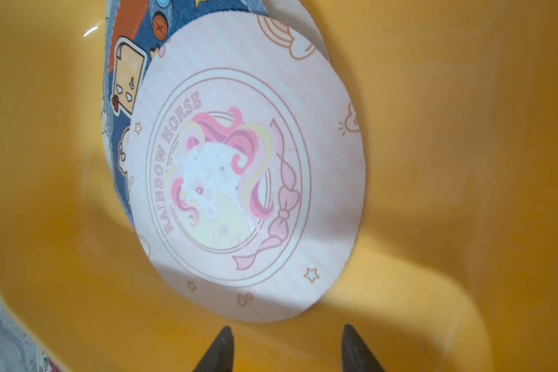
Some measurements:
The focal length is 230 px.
Input: Compare the round dark blue cartoon coaster near (124, 72) and the round pale pink coaster near (244, 173): which one is closer to the gripper's fingertips?
Output: The round pale pink coaster.
Input: so is the shallow yellow plastic storage box near (476, 145) within 3 inches of the fingertips in a straight line or what?
Output: No.
